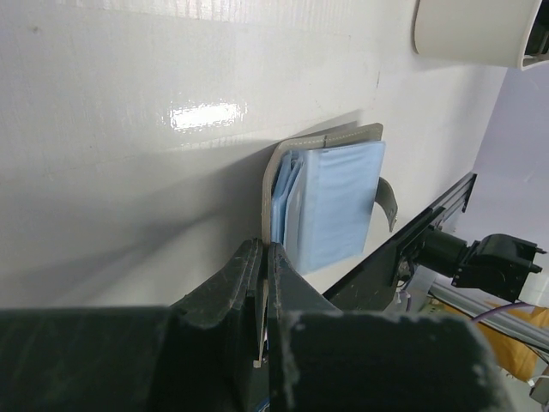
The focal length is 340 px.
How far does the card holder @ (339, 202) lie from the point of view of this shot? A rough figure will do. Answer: 0.22 meters, roughly.
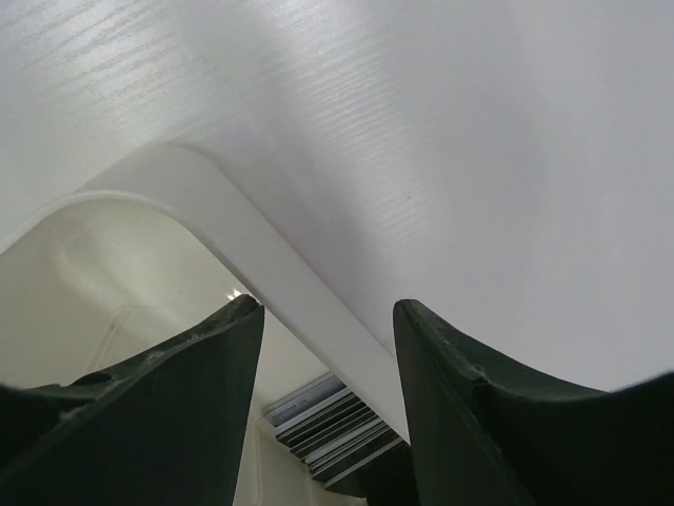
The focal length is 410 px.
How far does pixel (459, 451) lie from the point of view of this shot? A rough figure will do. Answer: 0.07 meters, roughly.
